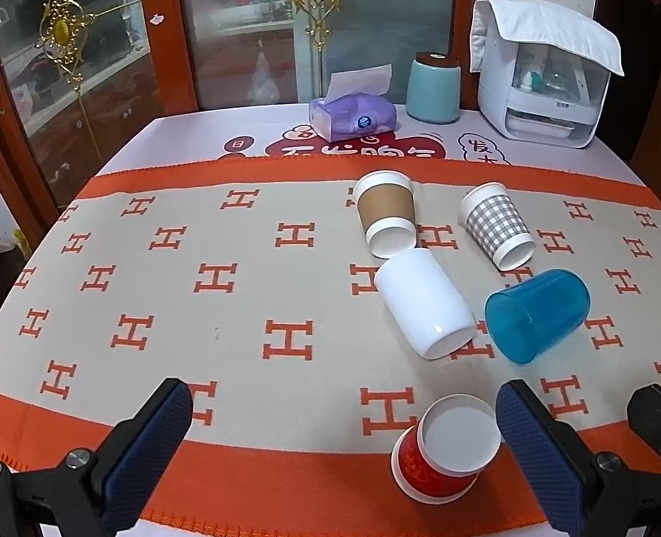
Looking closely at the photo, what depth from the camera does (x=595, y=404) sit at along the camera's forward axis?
0.856 ft

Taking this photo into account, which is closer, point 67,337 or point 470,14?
point 67,337

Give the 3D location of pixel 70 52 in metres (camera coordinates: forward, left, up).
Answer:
(0.649, 0.704, 0.587)

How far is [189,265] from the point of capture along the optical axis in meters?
0.406

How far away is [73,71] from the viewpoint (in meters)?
0.692

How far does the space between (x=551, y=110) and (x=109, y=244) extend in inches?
31.14

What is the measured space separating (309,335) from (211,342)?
0.316 ft

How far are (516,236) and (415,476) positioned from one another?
0.265 metres

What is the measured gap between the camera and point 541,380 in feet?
0.944

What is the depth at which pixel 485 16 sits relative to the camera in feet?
1.793

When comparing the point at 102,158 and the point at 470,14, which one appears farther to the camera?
the point at 102,158

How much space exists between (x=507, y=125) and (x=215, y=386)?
67.6 centimetres

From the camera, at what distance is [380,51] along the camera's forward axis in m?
0.707

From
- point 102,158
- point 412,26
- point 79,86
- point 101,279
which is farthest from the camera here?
point 102,158

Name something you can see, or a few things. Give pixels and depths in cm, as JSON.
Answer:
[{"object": "purple tissue pack", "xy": [352, 115], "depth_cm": 58.6}, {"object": "teal canister", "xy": [433, 86], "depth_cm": 61.2}, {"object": "grey checked cup", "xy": [497, 223], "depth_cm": 36.3}, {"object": "blue translucent cup", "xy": [538, 314], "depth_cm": 27.0}, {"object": "white cup", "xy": [424, 303], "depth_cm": 29.6}, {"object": "H-patterned cloth", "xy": [225, 294], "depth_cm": 37.4}]

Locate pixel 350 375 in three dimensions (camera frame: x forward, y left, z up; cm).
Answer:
(30.7, -1.7, -9.3)

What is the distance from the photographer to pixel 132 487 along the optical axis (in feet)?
0.220

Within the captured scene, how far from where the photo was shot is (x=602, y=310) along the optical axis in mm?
337
